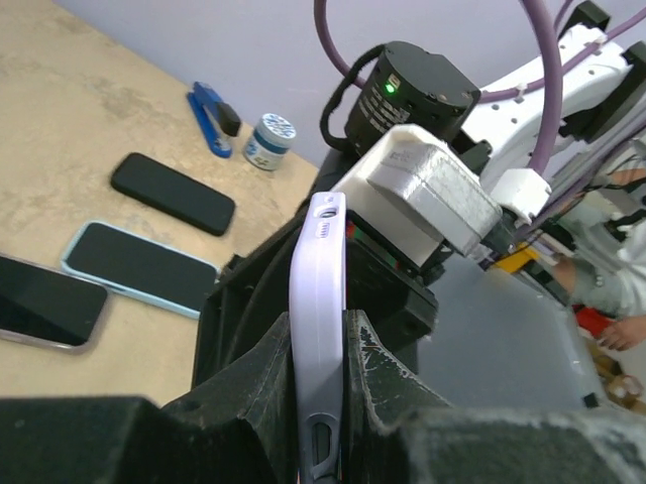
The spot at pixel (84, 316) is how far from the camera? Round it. 16 in.
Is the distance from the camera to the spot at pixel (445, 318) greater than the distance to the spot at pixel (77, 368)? Yes.
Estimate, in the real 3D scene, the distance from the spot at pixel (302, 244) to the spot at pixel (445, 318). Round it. 25 in.
